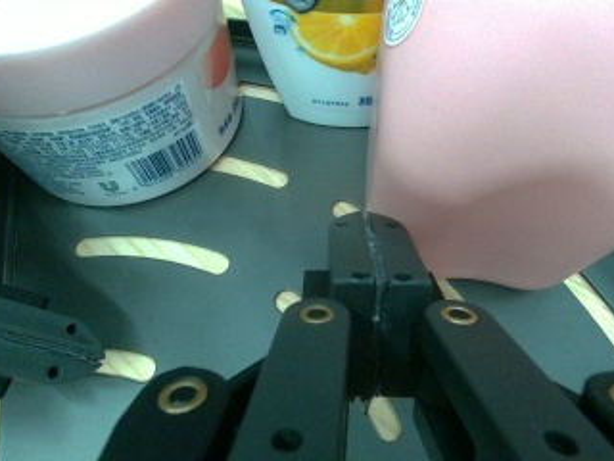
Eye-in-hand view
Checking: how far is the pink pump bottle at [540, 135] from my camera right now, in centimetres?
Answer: 8.6cm
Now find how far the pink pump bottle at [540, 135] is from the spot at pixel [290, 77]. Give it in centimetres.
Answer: 9.2cm
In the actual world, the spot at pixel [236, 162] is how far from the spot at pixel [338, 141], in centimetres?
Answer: 4.1cm
